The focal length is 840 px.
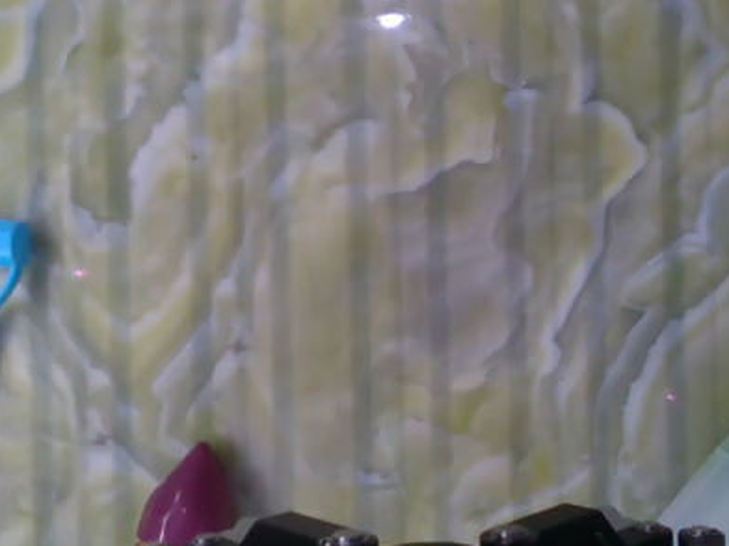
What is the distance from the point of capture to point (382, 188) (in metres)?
0.425

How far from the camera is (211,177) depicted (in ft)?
1.414

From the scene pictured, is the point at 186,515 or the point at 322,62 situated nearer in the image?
the point at 186,515

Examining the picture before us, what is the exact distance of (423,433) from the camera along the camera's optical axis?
422 mm

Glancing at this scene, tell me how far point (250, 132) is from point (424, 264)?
0.360ft

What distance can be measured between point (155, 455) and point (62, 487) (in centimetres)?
4.8

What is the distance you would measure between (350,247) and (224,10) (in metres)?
0.134

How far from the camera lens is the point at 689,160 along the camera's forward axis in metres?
0.414

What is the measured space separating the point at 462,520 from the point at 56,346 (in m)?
0.220

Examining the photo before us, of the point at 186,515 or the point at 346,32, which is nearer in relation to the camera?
the point at 186,515

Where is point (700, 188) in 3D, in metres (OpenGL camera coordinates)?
(0.170, 0.043, -0.414)

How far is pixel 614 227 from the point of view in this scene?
0.416 metres

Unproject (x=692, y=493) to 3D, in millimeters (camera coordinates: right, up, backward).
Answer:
(158, -106, -391)

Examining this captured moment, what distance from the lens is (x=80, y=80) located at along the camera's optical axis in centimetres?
43.6

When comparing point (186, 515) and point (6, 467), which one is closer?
point (186, 515)

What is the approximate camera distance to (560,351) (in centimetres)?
41.7

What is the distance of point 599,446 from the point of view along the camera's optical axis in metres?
0.416

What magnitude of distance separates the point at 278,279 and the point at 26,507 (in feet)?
0.549

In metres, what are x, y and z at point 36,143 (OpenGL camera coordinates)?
(-0.162, 0.064, -0.437)

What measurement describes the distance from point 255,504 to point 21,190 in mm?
195

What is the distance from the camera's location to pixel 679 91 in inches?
16.33
